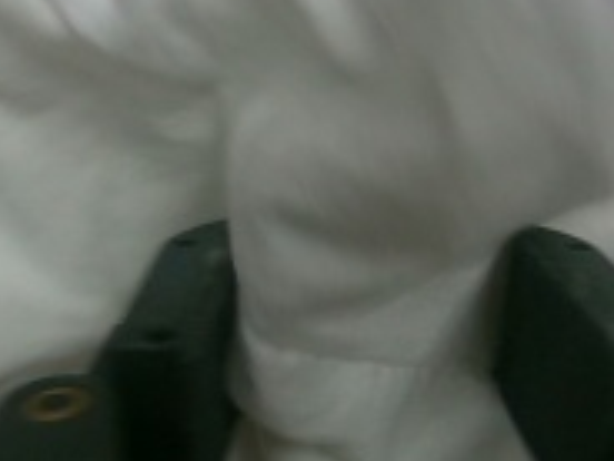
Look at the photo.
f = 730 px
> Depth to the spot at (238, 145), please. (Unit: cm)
9.8 centimetres.
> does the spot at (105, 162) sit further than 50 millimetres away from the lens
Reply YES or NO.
YES.
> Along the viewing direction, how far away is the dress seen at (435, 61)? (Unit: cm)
9.7 centimetres.
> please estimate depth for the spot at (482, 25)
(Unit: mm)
97 millimetres.
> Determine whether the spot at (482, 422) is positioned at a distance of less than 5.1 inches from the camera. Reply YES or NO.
YES.
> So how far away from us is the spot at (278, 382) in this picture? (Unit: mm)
92 millimetres.
